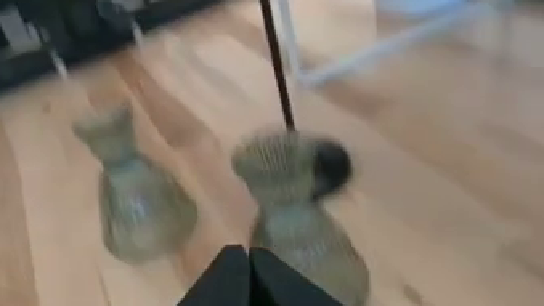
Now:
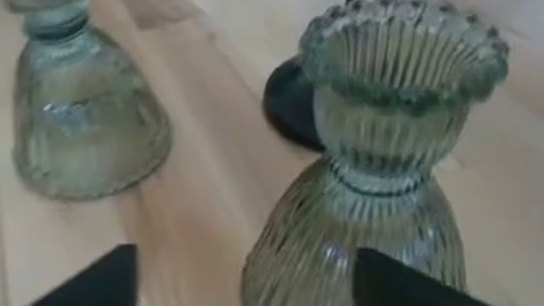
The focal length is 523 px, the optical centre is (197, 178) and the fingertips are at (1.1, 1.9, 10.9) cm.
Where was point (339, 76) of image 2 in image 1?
[248, 172]
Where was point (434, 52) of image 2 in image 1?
[281, 150]
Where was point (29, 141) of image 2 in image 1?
[112, 229]
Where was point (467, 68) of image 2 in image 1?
[299, 158]
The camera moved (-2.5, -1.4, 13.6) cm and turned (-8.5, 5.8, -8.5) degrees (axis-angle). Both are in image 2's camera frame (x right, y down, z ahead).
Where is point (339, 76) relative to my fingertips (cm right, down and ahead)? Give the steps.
Same point in image 1: (248, 172)
Lens distortion: small
Without the rotation = (248, 172) rotated by (8.5, -5.8, 8.5) degrees = (201, 98)
Shift in x = 201 - 339 = -138 px
Pixels from centre = 201 - 197 = 4 px
Depth = (focal length * move right - pixels from centre * move ahead) / shift = (523 * (-2.5) - 4 * 13.6) / (-138) = (-1307.5 - 54.4) / (-138) = -1361.9 / (-138) = 9.9 cm
Right of the camera = (x - centre x) * depth / focal length = (339 - 197) * 9.9 / 523 = 2.7 cm
Down from the camera = (y - centre y) * depth / focal length = (76 - 178) * 9.9 / 523 = -1.9 cm
Offset = (right, down, depth) - fingertips = (2.7, -1.9, 9.9) - (1.1, 1.9, 10.9) = (1.6, -3.8, -1.0) cm
Between the fingers? no
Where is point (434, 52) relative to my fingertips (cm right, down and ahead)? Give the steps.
Same point in image 1: (281, 150)
Lens distortion: small
Without the rotation = (281, 150) rotated by (8.5, -5.8, 8.5) degrees = (237, 81)
Shift in x = 237 - 434 = -197 px
Pixels from centre = 237 - 197 = 40 px
Depth = (focal length * move right - pixels from centre * move ahead) / shift = (523 * (-2.5) - 40 * 13.6) / (-197) = (-1307.5 - 544) / (-197) = -1851.5 / (-197) = 9.4 cm
Right of the camera = (x - centre x) * depth / focal length = (434 - 197) * 9.4 / 523 = 4.3 cm
Down from the camera = (y - centre y) * depth / focal length = (52 - 178) * 9.4 / 523 = -2.3 cm
Offset = (right, down, depth) - fingertips = (4.3, -2.3, 9.4) - (1.1, 1.9, 10.9) = (3.2, -4.2, -1.5) cm
Between the fingers? no
